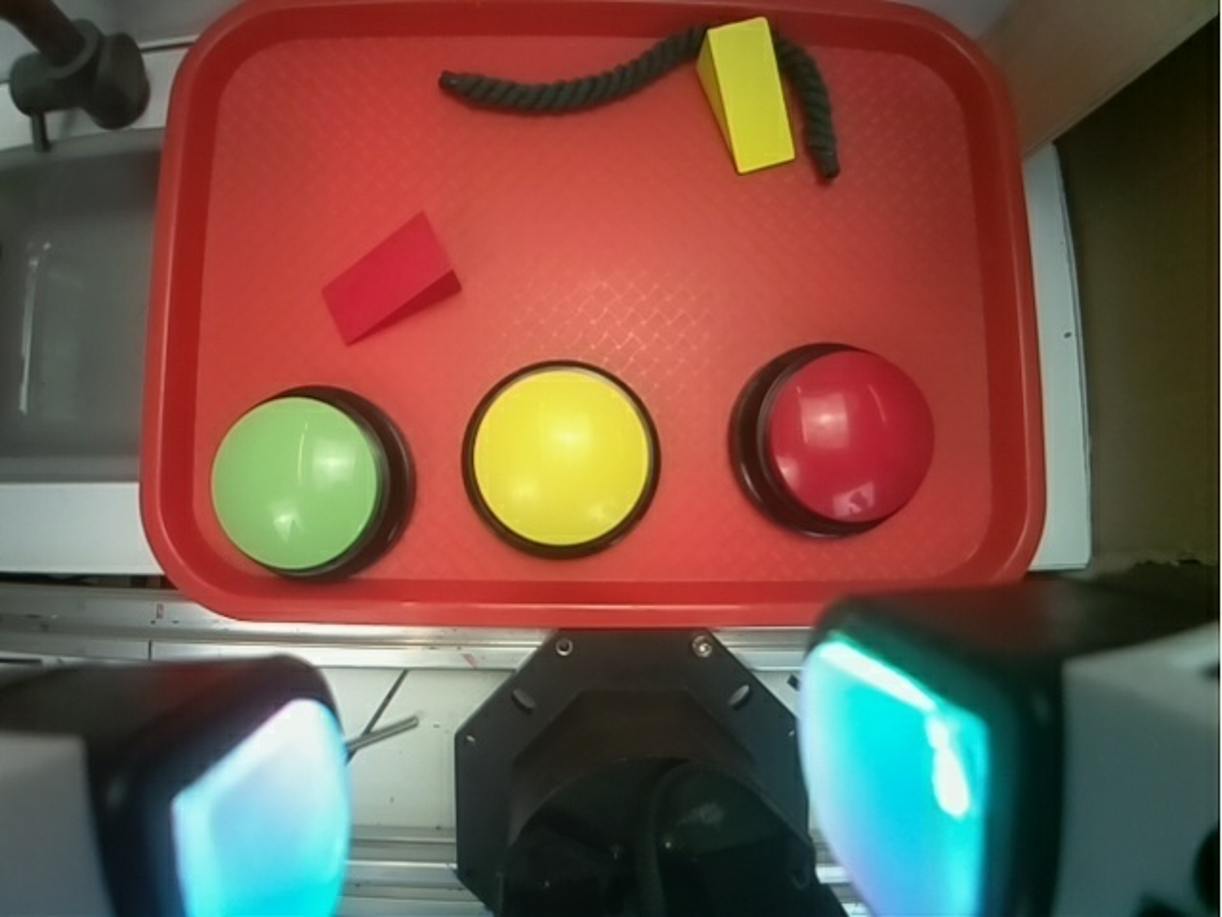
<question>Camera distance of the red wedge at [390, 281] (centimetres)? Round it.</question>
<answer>28</answer>
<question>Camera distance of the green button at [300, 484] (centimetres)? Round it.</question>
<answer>26</answer>
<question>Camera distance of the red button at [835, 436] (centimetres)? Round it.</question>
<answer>26</answer>
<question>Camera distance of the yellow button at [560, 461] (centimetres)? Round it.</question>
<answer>26</answer>
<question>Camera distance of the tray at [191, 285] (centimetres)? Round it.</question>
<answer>29</answer>
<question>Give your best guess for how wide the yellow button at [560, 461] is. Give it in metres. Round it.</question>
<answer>0.08</answer>
